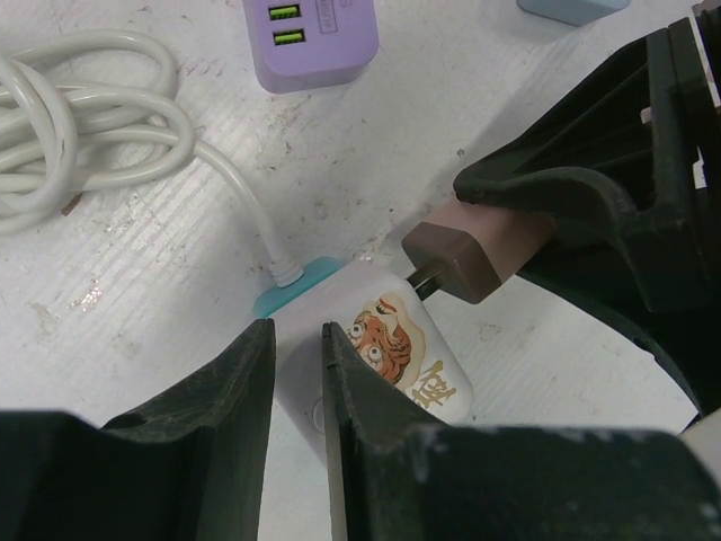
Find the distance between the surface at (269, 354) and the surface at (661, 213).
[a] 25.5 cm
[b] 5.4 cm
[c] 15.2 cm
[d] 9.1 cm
d
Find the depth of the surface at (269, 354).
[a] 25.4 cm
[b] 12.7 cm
b
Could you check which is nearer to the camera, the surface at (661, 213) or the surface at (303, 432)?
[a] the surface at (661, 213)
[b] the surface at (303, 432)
a
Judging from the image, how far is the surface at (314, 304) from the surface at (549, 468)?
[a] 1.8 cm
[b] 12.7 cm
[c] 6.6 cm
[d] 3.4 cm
b
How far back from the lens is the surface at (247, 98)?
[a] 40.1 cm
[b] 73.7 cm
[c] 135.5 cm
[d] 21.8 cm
d
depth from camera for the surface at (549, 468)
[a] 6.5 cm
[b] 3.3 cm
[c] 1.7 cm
b
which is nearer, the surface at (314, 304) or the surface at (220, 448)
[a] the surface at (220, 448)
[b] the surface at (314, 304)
a
